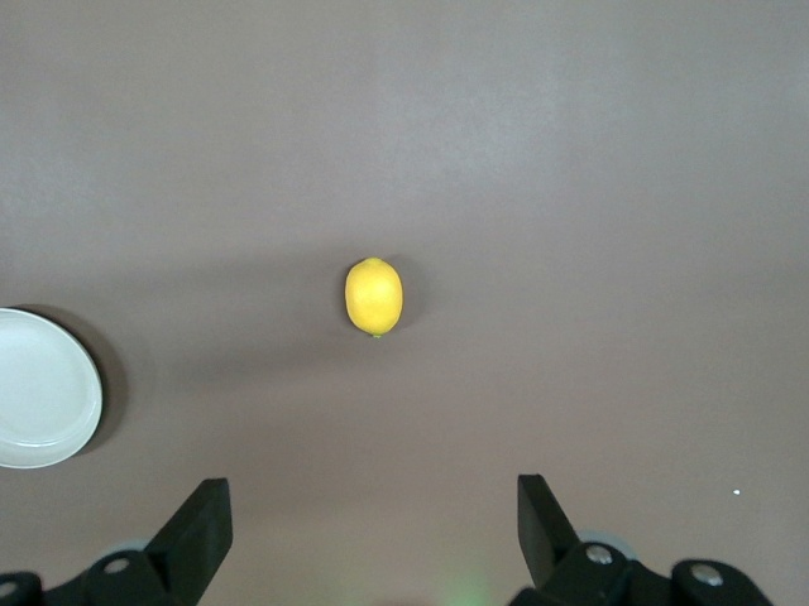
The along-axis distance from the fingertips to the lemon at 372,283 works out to 15 in.
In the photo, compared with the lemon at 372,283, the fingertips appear lower.
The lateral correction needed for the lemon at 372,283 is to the left.
